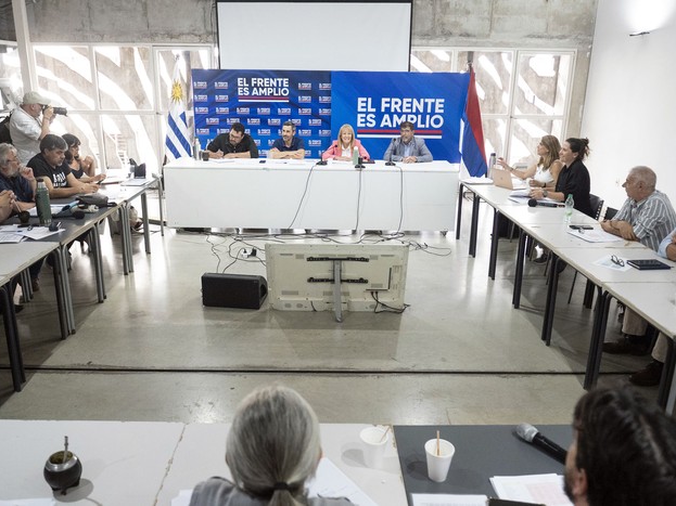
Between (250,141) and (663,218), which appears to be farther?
(250,141)

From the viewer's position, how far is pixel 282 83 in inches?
320

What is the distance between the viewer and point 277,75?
8.09 metres

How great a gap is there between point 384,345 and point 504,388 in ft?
2.86

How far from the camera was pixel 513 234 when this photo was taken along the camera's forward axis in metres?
6.78

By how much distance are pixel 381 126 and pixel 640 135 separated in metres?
3.43

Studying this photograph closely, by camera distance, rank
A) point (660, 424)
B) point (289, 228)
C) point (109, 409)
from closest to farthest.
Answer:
point (660, 424) → point (109, 409) → point (289, 228)

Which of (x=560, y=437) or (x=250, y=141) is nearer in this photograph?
(x=560, y=437)

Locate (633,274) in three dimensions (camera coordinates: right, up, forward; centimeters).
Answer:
(169, -12, 323)

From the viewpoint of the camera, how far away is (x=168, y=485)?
5.17ft

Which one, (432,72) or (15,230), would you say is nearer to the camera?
(15,230)

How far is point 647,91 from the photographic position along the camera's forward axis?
7.15 m

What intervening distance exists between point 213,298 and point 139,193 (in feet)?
5.34

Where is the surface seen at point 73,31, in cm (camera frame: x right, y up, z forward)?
(-399, 334, 830)

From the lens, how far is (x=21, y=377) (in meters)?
3.25

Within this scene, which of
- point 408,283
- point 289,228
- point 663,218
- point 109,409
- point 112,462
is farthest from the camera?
point 289,228

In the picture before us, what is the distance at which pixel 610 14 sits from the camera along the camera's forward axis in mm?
7992

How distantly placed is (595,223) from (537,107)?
5.45 metres

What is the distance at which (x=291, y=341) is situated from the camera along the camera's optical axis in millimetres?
3924

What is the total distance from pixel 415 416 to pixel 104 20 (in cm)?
784

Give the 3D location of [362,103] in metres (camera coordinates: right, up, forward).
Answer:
(0.36, 2.18, 8.13)

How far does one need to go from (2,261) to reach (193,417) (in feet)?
4.87

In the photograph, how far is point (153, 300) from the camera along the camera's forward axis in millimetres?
4610
